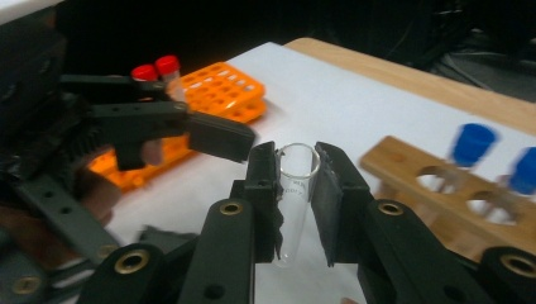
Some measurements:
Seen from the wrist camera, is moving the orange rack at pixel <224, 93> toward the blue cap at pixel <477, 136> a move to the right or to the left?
right
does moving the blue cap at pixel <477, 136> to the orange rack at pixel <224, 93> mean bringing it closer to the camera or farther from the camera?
farther
